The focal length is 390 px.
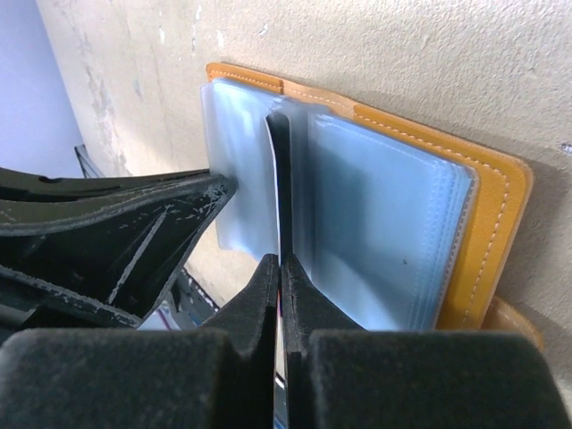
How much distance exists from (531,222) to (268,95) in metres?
0.10

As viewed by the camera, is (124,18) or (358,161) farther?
(124,18)

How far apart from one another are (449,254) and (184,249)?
12.5 cm

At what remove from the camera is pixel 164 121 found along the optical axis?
28.7 centimetres

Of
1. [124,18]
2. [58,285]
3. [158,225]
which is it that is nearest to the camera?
[58,285]

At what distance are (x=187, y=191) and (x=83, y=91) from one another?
0.39 meters

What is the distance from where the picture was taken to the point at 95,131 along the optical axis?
0.51 m

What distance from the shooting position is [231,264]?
0.29 meters

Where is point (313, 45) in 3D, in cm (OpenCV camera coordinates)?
(1.0, -6.0, 13.9)

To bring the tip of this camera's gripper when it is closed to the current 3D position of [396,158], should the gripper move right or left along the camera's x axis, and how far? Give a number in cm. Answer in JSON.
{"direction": "right", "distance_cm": 3.5}

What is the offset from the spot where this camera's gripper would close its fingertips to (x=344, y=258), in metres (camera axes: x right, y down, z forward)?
(0.025, -0.001, 0.000)

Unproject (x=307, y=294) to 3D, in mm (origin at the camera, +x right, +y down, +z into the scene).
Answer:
(6, 21, 99)

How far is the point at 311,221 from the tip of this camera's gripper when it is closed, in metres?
0.02

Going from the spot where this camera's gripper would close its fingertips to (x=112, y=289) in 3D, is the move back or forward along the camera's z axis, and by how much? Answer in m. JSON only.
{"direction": "forward", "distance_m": 0.026}

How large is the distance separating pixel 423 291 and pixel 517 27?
74mm

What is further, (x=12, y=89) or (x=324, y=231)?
(x=12, y=89)

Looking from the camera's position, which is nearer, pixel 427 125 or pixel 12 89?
pixel 427 125

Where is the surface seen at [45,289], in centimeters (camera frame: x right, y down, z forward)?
(-9.4, 2.9, 14.9)

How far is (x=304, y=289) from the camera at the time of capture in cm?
10.4

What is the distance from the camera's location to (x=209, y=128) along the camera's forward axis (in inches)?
7.50

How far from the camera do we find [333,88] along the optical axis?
0.14m

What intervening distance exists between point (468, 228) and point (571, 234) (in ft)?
0.07

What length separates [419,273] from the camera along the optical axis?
11.9 centimetres

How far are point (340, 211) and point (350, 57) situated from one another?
52mm

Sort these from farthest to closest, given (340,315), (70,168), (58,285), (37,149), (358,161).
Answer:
(70,168) → (37,149) → (58,285) → (358,161) → (340,315)

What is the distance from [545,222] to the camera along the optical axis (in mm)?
96

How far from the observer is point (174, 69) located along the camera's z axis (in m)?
0.24
